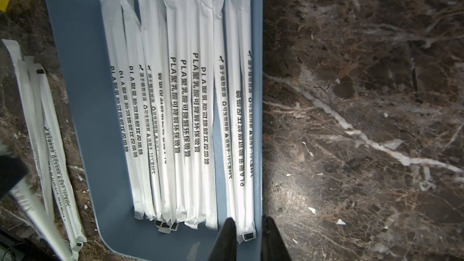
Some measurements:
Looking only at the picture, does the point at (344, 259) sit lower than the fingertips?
Yes.
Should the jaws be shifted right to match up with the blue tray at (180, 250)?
no
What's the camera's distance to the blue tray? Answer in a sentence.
It's 19.3 cm away.
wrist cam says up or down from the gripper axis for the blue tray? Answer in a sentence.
That's a move down.
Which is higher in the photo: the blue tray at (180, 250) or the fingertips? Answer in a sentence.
The fingertips are higher in the photo.
